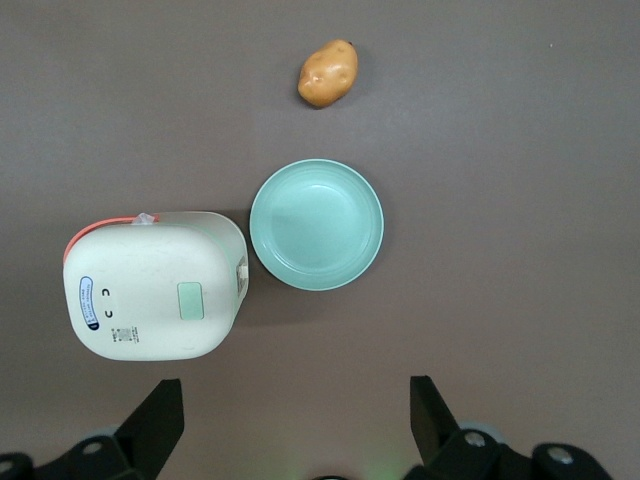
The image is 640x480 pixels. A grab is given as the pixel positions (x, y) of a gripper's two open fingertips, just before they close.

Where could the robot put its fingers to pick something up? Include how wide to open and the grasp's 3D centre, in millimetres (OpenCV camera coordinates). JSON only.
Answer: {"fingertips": [[310, 48], [346, 103]], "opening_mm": 87, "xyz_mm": [6, -228, 531]}

